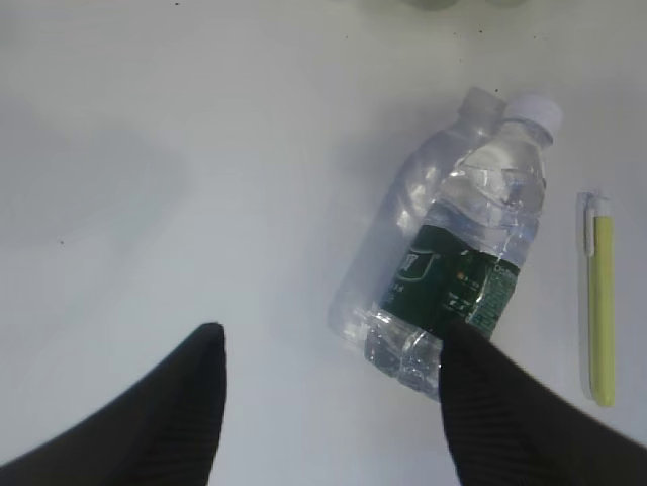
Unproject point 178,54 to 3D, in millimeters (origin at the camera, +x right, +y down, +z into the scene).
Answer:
(-91, -108, 314)

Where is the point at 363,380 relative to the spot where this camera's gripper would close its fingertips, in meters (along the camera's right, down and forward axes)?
(0.022, 0.062, 0.186)

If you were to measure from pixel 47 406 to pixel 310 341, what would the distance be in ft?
0.519

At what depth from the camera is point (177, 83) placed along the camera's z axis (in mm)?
312

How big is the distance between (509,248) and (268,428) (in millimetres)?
175

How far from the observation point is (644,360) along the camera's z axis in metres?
0.318

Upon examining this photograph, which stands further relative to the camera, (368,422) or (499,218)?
(368,422)

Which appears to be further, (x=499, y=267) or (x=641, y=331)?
(x=641, y=331)

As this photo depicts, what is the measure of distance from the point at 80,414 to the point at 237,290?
0.115 meters

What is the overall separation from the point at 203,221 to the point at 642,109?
0.294 metres

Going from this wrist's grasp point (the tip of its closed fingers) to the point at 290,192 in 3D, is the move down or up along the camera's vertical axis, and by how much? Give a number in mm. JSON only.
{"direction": "up", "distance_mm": 53}

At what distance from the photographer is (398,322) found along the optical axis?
26.2 centimetres

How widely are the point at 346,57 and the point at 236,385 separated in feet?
0.709

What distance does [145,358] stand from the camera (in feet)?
0.981

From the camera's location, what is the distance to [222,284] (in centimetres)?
30.5

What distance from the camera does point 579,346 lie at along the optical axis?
0.316m

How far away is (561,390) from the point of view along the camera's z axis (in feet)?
1.028

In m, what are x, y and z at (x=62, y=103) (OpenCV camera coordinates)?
(-0.160, -0.075, 0.307)

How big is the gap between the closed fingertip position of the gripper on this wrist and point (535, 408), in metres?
0.051

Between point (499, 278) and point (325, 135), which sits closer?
point (499, 278)

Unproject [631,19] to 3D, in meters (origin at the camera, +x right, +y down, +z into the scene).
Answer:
(0.206, -0.138, 0.335)

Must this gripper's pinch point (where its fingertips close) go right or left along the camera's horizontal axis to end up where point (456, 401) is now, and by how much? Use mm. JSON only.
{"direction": "right", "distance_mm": 26}

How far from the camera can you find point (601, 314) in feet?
1.014

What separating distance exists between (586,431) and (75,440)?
0.245ft

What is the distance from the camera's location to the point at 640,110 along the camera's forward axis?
33.0 centimetres
